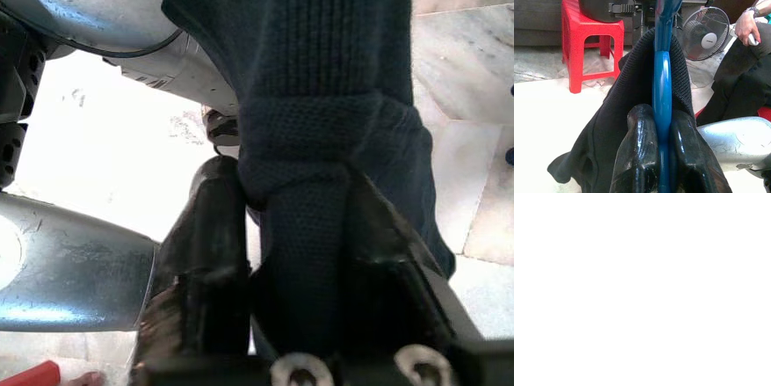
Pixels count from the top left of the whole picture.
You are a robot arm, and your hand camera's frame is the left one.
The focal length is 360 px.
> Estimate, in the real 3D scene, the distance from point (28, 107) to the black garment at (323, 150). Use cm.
roughly 27.2 cm
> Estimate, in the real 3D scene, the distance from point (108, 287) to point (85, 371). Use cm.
roughly 92.1 cm
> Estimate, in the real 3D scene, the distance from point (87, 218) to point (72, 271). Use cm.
roughly 3.7 cm
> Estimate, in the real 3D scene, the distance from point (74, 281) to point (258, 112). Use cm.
roughly 21.0 cm
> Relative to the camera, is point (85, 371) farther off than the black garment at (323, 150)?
yes
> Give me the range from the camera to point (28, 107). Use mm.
roughly 259 mm
